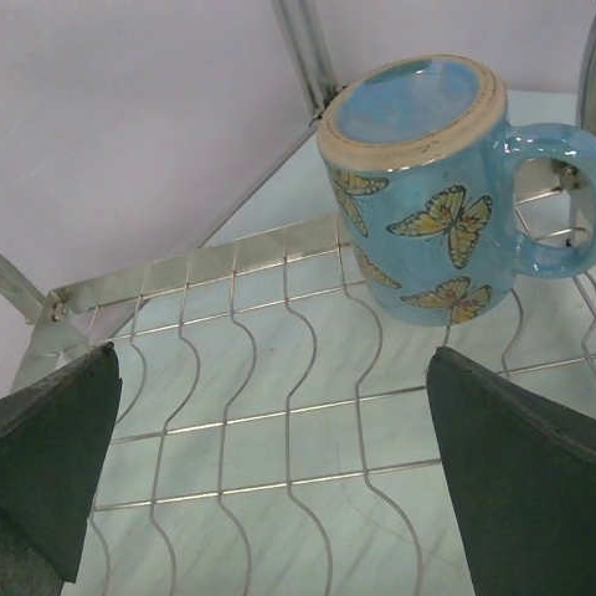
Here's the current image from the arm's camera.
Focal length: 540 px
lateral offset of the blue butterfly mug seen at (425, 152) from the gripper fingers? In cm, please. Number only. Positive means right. 6.2
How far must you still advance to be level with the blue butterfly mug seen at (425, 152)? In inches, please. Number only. 4.0
